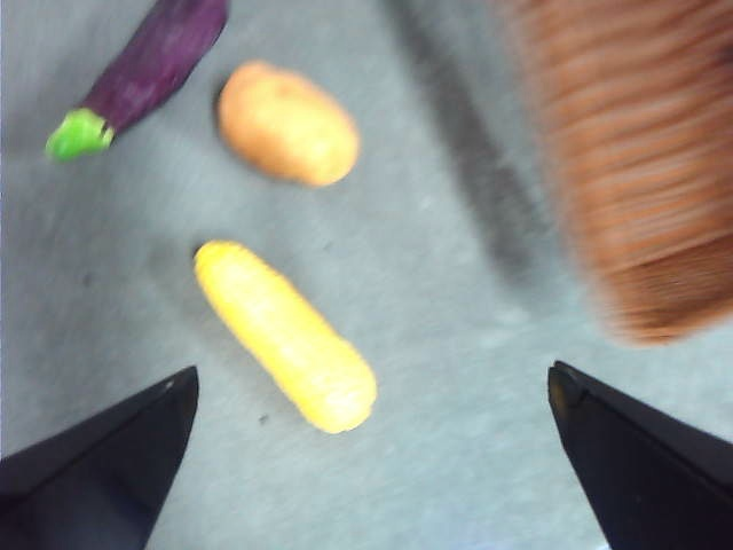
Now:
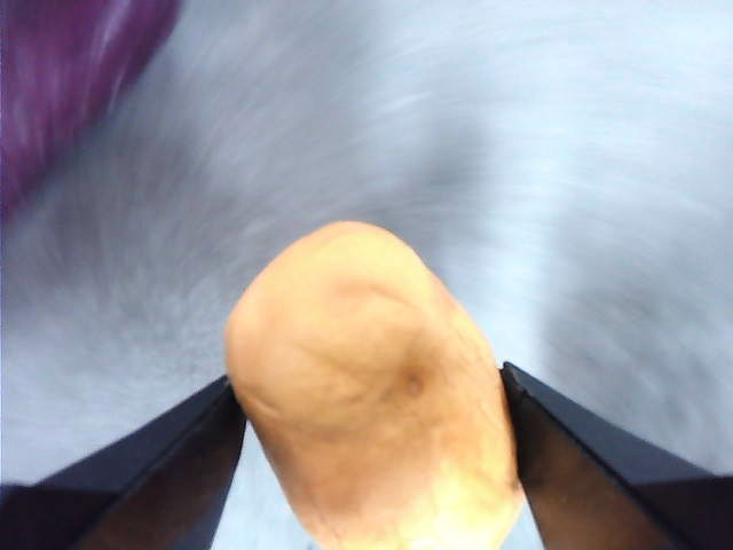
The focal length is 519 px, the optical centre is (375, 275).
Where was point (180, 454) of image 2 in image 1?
on the gripper
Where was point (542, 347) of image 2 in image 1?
[430, 162]
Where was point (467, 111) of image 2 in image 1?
[365, 52]
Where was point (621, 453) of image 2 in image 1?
on the gripper
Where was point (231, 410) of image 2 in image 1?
on the gripper
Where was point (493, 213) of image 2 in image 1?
[389, 98]
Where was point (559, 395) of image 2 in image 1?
on the gripper
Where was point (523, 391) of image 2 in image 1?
on the gripper
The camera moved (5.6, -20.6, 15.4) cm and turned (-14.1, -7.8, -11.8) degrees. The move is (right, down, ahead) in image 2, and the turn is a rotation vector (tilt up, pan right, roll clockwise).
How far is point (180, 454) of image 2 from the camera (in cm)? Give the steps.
Same point in image 1: it moves with the camera, so can't triangulate
Estimated depth ≈ 10.0 cm
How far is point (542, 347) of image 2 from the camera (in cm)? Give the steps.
Same point in image 1: (430, 162)
Lens distortion: small
With the camera's turn undone = (430, 162) rotated by (14.1, 7.8, 11.8) degrees = (550, 37)
Parallax in y = 37 - 347 = -310 px
Pixels from centre = 37 - 275 = -238 px
Depth = (focal length * move down - pixels from centre * move ahead) / parallax = (519 * (-20.6) - (-238) * 15.4) / (-310) = (-10691.4 - (-3665.2)) / (-310) = -7026.2 / (-310) = 22.7 cm
